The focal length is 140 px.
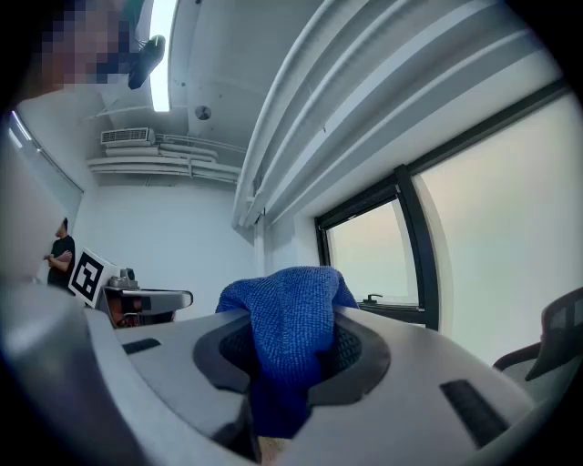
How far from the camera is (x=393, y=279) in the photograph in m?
0.807

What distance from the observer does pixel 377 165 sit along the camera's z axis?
70.6 cm

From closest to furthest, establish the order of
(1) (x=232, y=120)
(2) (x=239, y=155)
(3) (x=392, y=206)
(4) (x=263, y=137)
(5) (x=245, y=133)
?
(4) (x=263, y=137)
(3) (x=392, y=206)
(1) (x=232, y=120)
(5) (x=245, y=133)
(2) (x=239, y=155)

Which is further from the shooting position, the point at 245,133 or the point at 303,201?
the point at 245,133

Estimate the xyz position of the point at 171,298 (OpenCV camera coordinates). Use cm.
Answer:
(-16.8, 9.1, 14.5)

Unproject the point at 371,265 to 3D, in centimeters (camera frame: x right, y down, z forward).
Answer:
(62.6, 25.4, 98.1)

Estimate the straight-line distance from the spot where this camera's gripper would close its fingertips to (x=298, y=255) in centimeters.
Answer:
118.9

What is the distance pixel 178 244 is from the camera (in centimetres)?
168.8

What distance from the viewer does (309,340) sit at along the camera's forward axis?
65mm

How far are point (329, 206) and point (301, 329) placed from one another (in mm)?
1264

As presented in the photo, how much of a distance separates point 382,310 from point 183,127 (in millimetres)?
3239

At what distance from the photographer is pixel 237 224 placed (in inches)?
81.23

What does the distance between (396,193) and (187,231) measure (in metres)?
2.507

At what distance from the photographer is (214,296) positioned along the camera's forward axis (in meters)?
1.749

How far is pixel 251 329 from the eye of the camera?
75 millimetres

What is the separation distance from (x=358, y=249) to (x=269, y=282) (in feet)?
3.840

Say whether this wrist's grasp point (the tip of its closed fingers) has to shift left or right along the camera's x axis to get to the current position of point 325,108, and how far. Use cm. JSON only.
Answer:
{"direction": "right", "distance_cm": 18.1}

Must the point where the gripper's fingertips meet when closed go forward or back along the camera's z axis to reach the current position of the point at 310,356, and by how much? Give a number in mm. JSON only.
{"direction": "back", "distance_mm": 44}

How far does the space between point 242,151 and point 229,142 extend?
283mm

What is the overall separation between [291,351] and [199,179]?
9.100 ft

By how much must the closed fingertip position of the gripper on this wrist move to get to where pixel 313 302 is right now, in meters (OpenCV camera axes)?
(0.020, -0.011, -0.030)

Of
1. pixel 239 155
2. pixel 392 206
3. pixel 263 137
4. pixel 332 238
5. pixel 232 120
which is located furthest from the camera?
pixel 239 155

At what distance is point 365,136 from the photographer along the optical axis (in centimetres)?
63.7

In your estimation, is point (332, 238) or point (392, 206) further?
point (332, 238)

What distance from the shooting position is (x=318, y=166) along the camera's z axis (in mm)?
1038

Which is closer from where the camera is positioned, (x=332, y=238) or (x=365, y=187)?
(x=365, y=187)

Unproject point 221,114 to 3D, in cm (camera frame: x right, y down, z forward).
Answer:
(-98.0, -167.1, 144.7)
